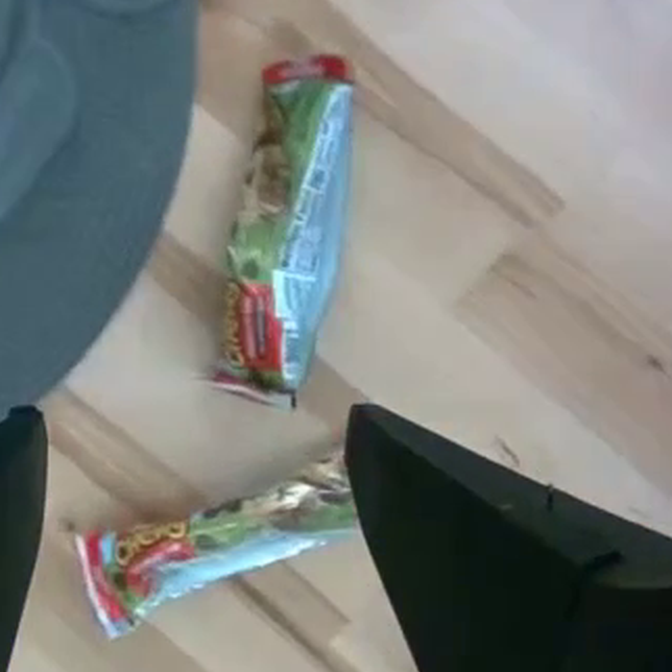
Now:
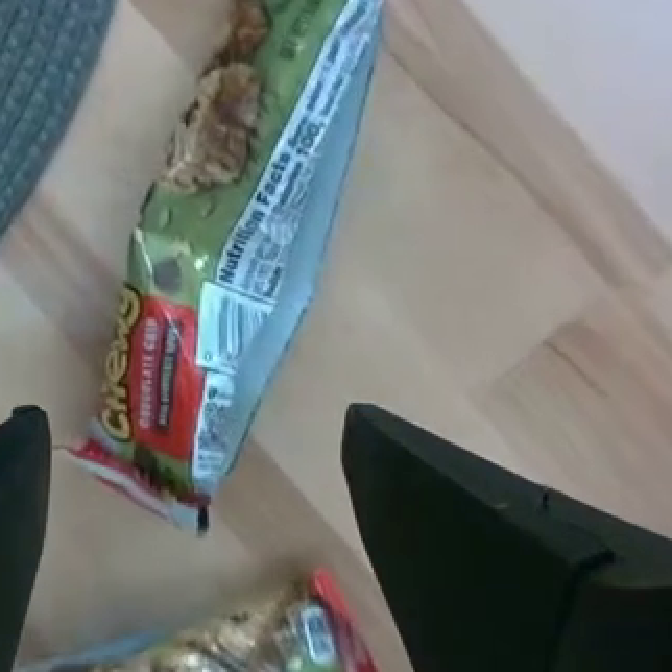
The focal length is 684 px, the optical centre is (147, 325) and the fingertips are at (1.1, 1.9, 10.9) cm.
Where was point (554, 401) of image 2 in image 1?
[500, 304]
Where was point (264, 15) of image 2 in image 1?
[282, 114]
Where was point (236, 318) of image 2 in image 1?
[295, 287]
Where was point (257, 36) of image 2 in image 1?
[280, 128]
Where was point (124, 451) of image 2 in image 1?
[241, 373]
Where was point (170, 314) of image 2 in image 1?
[256, 291]
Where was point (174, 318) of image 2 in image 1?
[259, 293]
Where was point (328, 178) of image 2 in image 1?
[336, 198]
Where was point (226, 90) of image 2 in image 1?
[268, 161]
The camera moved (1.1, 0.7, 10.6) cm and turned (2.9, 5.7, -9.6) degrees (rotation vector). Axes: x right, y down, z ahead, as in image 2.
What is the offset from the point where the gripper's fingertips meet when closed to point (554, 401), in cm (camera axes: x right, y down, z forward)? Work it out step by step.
Same point in image 1: (500, 304)
Lens distortion: small
Without the rotation = (500, 304) rotated by (-2.9, -5.7, 9.6) degrees = (414, 390)
Disparity in x = 414 - 554 = -140 px
Pixels from centre = 414 - 147 = 267 px
Depth = (focal length * move right - pixels from centre * move ahead) / disparity = (684 * 1.1 - 267 * 10.6) / (-140) = (752.4 - 2830.2) / (-140) = -2077.8 / (-140) = 14.8 cm
Right of the camera = (x - centre x) * depth / focal length = (554 - 147) * 14.8 / 684 = 8.8 cm
Down from the camera = (y - centre y) * depth / focal length = (401 - 325) * 14.8 / 684 = 1.6 cm
From the fingertips = (right, down, depth) - fingertips = (8.8, 1.6, 14.8) - (1.1, 1.9, 10.9) = (7.7, -0.3, 3.9) cm
Is that point where the fingertips would close? no
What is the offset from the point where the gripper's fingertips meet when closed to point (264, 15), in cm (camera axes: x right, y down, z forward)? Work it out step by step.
Same point in image 1: (282, 114)
Lens distortion: small
Without the rotation = (282, 114) rotated by (-2.9, -5.7, 9.6) degrees = (241, 173)
Disparity in y = 173 - 15 = 158 px
Pixels from centre = 173 - 325 = -152 px
Depth = (focal length * move down - pixels from centre * move ahead) / disparity = (684 * 0.7 - (-152) * 10.6) / 158 = (478.8 - (-1611.2)) / 158 = 2090 / 158 = 13.2 cm
Right of the camera = (x - centre x) * depth / focal length = (264 - 147) * 13.2 / 684 = 2.3 cm
Down from the camera = (y - centre y) * depth / focal length = (15 - 325) * 13.2 / 684 = -6.0 cm
From the fingertips = (right, down, depth) - fingertips = (2.3, -6.0, 13.2) - (1.1, 1.9, 10.9) = (1.2, -7.9, 2.3) cm
Is that point where the fingertips would close? no
